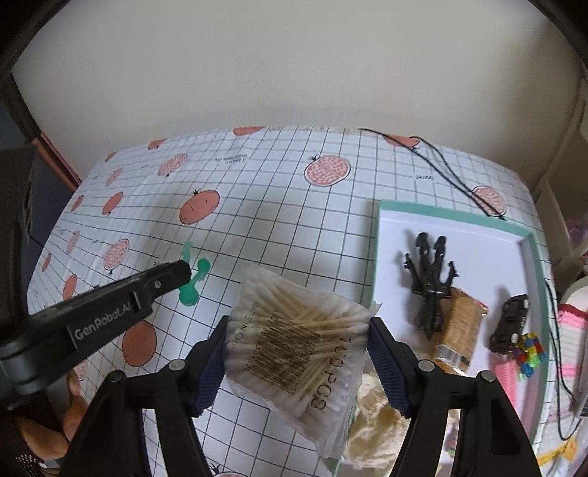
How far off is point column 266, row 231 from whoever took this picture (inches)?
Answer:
11.0
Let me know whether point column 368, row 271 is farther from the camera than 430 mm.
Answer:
No
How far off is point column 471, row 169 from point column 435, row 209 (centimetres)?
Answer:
16.3
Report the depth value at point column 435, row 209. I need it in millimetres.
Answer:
225
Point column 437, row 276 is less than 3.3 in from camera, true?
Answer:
No
